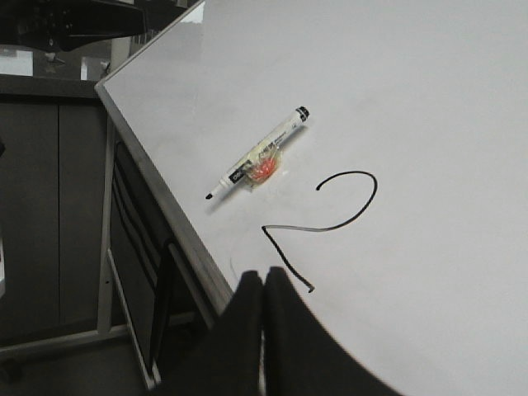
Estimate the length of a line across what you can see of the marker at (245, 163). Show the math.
Physical span ≈ 13.9 cm
Opposite edges: (206, 199), (307, 109)
Span in the image = √((307 - 206)² + (199 - 109)²) = 135 px
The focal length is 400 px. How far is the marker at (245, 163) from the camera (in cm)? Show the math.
Distance = focal length × physical span / span in the image = 400 × 13.9 / 135 = 41.2 cm
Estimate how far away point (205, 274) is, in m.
0.35
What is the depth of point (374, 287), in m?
0.29
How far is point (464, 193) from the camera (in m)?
0.30
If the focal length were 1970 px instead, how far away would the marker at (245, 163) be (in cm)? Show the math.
Distance = focal length × physical span / span in the image = 1970 × 13.9 / 135 = 202.8 cm
